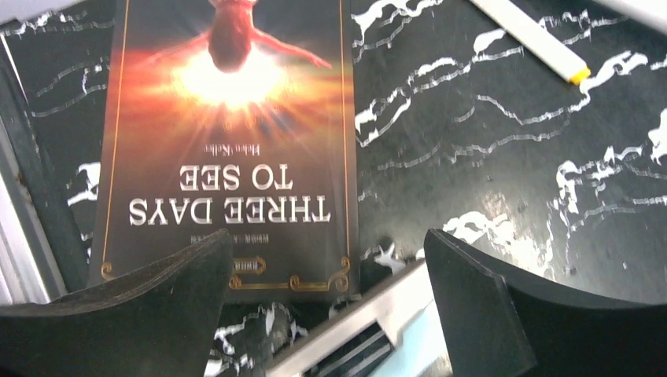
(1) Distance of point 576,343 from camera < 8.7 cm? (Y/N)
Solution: Y
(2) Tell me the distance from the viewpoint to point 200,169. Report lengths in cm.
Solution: 19.7 cm
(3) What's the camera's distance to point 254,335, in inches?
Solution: 7.5 in
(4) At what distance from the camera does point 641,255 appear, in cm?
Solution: 20.1 cm
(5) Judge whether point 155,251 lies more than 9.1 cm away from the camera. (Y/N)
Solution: Y
